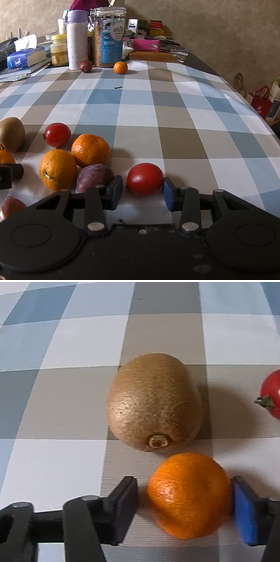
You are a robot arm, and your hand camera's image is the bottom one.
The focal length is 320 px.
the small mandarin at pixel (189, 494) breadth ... 3.9 centimeters
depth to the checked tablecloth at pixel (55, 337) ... 24.8 centimeters
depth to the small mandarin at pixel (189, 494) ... 13.2 centimeters
